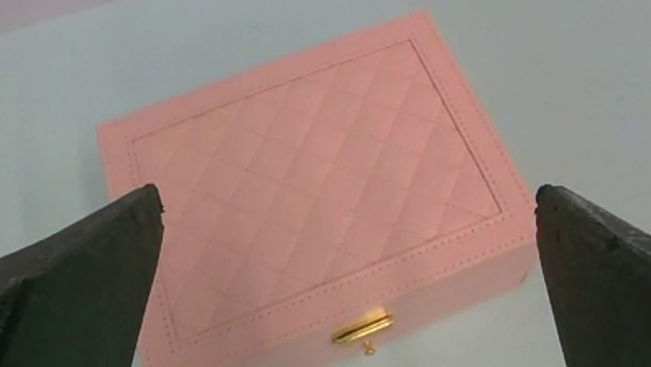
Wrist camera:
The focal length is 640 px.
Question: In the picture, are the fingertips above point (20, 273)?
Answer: Yes.

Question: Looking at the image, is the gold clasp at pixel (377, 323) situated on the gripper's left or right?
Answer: Right for the gold clasp at pixel (377, 323).

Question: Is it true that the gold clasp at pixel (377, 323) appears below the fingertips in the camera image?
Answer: Yes.

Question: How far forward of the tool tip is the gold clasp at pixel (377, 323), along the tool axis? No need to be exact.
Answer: That'd be 0.06 m.

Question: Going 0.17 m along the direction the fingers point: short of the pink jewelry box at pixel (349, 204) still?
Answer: no

